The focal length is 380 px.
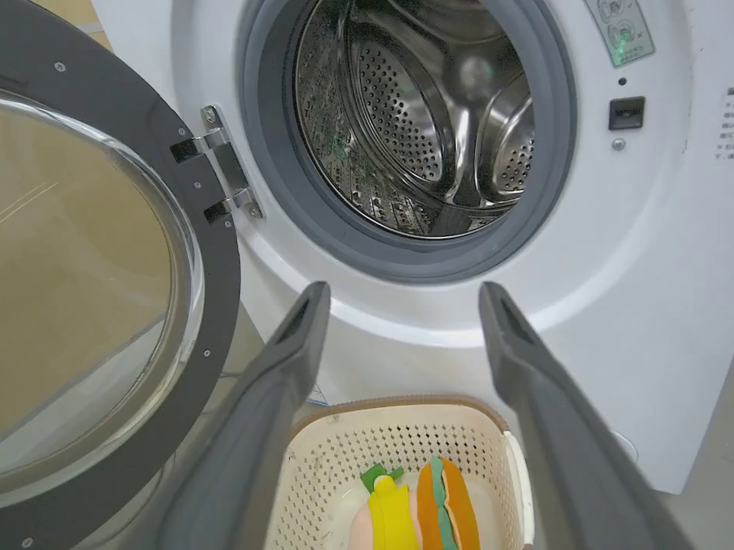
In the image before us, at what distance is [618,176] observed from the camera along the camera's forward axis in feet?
0.893

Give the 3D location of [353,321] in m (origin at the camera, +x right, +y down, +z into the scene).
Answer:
(-0.017, 0.063, 0.514)

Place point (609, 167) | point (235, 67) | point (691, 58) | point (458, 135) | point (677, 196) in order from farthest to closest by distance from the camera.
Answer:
point (458, 135) > point (235, 67) > point (609, 167) > point (677, 196) > point (691, 58)

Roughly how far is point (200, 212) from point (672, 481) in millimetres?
633

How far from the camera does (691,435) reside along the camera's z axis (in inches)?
13.89

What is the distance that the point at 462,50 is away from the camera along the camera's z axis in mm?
608

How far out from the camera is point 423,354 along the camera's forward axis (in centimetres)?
47.5

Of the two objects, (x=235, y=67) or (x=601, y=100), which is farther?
(x=235, y=67)

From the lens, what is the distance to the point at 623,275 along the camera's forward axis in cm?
29.6

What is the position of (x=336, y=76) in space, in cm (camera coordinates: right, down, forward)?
(-5.6, -37.3, 70.2)

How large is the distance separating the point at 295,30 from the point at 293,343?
15.18 inches

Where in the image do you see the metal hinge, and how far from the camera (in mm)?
(232,166), 461 mm

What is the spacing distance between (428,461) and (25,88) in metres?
0.605

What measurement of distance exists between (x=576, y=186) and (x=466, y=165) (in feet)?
1.458

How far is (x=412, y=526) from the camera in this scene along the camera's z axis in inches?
17.12

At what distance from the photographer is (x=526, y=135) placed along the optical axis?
0.600 m

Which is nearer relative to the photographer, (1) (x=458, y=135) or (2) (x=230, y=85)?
(2) (x=230, y=85)

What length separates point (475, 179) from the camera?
2.357 feet
